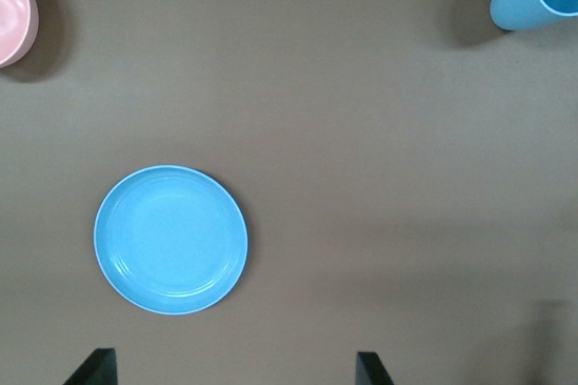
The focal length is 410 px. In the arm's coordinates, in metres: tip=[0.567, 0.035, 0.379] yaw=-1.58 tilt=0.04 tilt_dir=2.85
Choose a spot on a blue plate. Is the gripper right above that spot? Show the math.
Blue plate: pixel (170, 231)
Going straight down, the gripper lands at: (259, 213)
Error right in the picture: about -0.118 m
Error up in the picture: about -0.023 m
Picture right, in the arm's axes = (cos(yaw), sin(yaw)) = (cos(-1.58), sin(-1.58)) = (-0.009, -1.000)
Picture up, in the arm's axes = (-sin(yaw), cos(yaw)) = (1.000, -0.009)
Move = error right * picture right + error up * picture up = -0.118 * (-0.009, -1.000) + (-0.023) * (1.000, -0.009) = (-0.022, 0.118) m
New position = tip + move = (0.567, 0.035) + (-0.022, 0.118) = (0.545, 0.153) m
Length of the move = sqrt((-0.022)^2 + 0.118^2) = 0.120 m
Lined up (within 0.02 m)? 0.120 >= 0.02, so no
